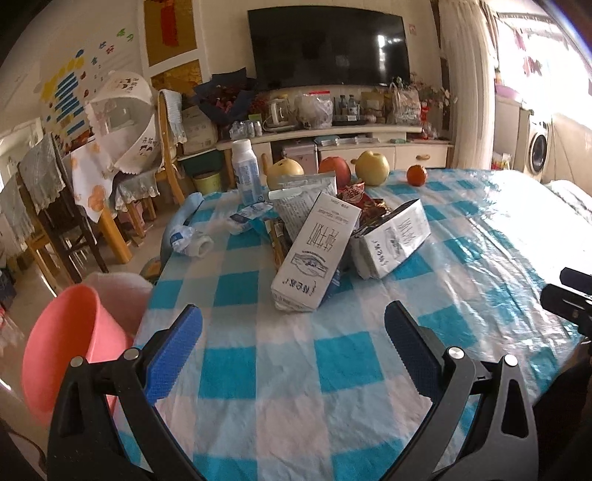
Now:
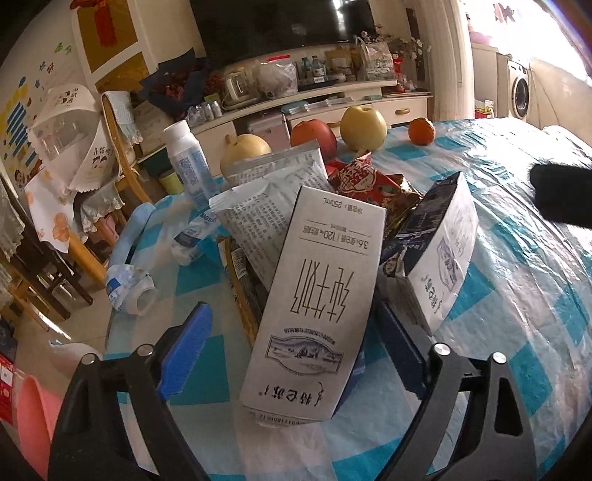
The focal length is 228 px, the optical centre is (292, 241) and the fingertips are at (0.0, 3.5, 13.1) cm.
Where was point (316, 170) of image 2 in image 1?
[330, 188]
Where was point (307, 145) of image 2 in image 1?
[328, 173]
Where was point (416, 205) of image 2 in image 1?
[384, 214]
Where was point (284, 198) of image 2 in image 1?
[310, 199]
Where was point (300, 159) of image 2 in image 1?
[323, 181]
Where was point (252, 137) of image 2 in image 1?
[293, 162]
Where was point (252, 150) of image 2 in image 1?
[292, 170]
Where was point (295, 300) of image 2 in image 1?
[309, 239]
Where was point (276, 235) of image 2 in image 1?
[303, 216]
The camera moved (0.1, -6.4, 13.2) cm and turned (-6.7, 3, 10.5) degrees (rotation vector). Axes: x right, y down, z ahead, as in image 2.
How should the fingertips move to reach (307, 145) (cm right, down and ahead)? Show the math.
Same point in image 1: (328, 173)
Lens distortion: small
Without the rotation = (328, 173) rotated by (6.7, -3, -10.5) degrees = (301, 139)
Disparity in x = 301 − 307 = -6 px, too small to triangulate
Depth ≈ 21.4 cm
Right of the camera ≈ 1.5 cm
Down from the camera ≈ -9.7 cm
From the fingertips = (right, down, depth) − fingertips = (1.5, -9.7, 21.4) − (0.0, 3.5, 13.1) = (1.5, -13.2, 8.3) cm
Would the fingertips close on that exact spot? no
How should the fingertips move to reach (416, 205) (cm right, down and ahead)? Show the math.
Same point in image 1: (384, 214)
Lens distortion: too large to triangulate
Depth ≈ 16.0 cm
Right of the camera ≈ 9.9 cm
Down from the camera ≈ -2.9 cm
From the fingertips = (right, down, depth) − fingertips = (9.9, -2.9, 16.0) − (0.0, 3.5, 13.1) = (9.9, -6.4, 2.9) cm
Would the fingertips close on that exact spot? no
